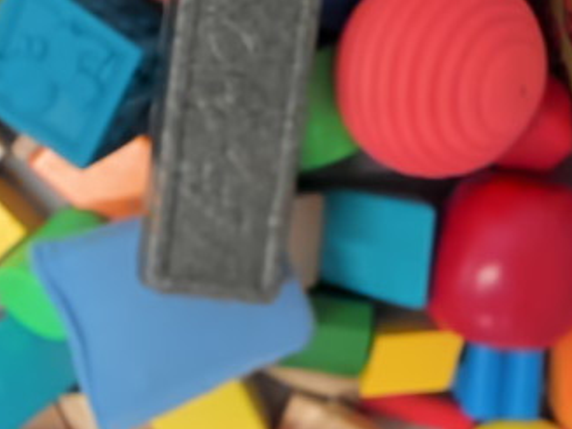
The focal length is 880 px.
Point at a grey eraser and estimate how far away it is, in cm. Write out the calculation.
Pixel: (245, 7)
Opposite edges: (157, 106), (303, 125)
Apparent span = sqrt((303 - 157)^2 + (125 - 106)^2) = 147 px
Actual span: about 5.3 cm
Distance = focal length * actual span / apparent span = 880 * 5.3 / 147 = 31.7 cm
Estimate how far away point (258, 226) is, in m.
0.33
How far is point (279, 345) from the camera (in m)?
0.36
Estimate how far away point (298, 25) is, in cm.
32.1
